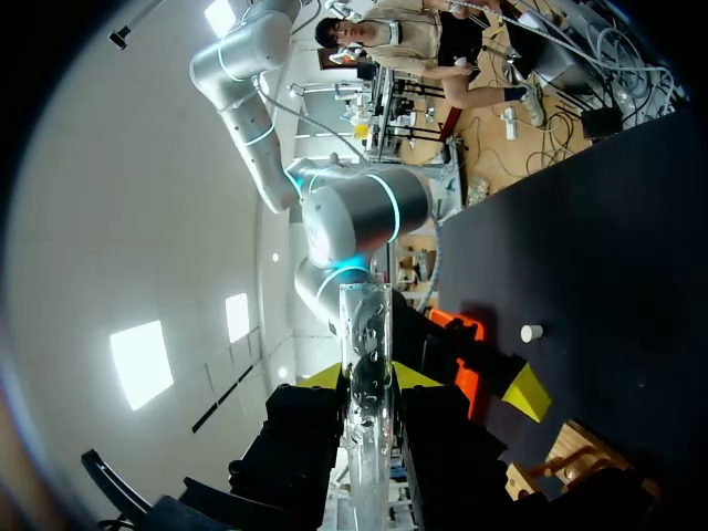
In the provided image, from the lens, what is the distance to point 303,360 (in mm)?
5246

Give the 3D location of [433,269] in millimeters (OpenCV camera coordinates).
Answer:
(652, -78, 2231)

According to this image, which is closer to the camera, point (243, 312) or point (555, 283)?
point (555, 283)

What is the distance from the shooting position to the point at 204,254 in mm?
2111

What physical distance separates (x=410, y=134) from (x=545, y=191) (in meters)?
2.463

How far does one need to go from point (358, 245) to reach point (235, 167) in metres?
3.260

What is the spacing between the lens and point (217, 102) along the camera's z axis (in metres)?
0.293

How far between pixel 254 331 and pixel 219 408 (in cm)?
154.7

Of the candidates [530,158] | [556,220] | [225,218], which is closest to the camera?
[556,220]

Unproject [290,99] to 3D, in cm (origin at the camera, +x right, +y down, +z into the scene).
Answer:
(-169.1, -398.7, 392.8)

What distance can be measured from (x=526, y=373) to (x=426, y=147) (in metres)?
3.433

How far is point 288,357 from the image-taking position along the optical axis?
189.26 inches

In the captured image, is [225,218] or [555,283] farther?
[225,218]

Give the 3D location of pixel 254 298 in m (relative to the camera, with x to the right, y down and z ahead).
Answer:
(-1.811, 0.338, 3.527)

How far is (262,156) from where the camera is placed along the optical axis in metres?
0.451

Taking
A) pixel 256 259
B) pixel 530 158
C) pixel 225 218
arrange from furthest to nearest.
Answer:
pixel 256 259 > pixel 225 218 > pixel 530 158

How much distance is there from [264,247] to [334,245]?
152.68 inches

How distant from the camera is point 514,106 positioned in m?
0.979

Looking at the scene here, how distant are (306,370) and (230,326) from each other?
3116 millimetres

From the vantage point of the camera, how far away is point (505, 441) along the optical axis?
0.267 meters

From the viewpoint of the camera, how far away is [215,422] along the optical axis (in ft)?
6.185

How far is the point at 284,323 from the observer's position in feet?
15.682

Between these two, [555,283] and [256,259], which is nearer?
[555,283]
